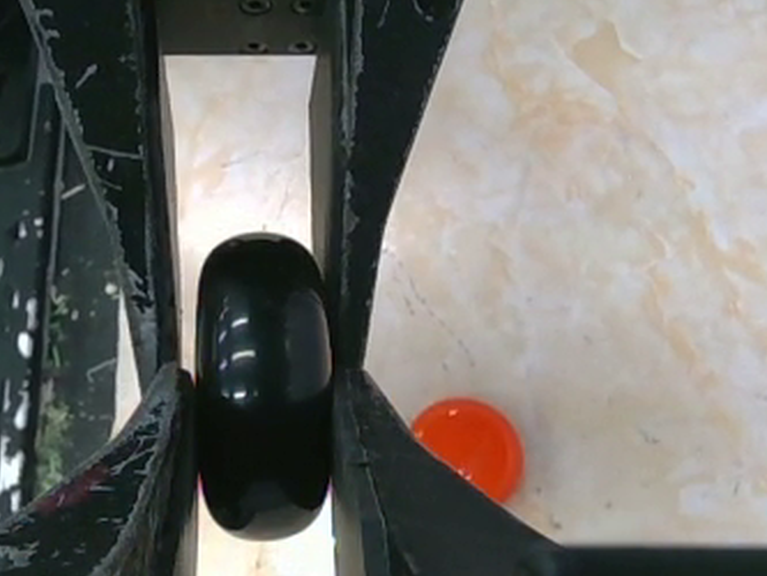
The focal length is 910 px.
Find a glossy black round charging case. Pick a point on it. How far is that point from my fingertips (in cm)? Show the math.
Where the fingertips would meet: at (281, 388), depth ≈ 14.9 cm
Glossy black round charging case: at (263, 385), depth ≈ 12.6 cm
Ahead = object depth − fingertip depth = 12.6 − 14.9 = -2.3 cm
Right of the fingertips ≈ -0.2 cm
Down from the fingertips ≈ -0.3 cm
Total distance = √(ahead² + right² + down²) = √((-2.3)² + (-0.2)² + (-0.3)²) = 2.3 cm
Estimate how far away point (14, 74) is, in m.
0.479
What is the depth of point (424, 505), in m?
0.089
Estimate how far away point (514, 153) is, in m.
0.433
